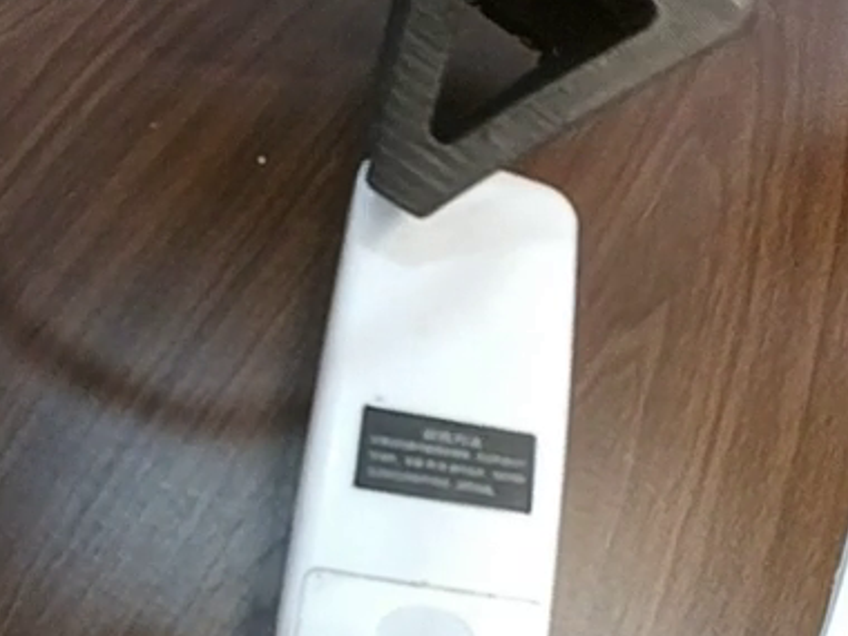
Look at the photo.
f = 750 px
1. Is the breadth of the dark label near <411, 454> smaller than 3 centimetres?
yes
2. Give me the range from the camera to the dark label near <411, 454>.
14.8 centimetres
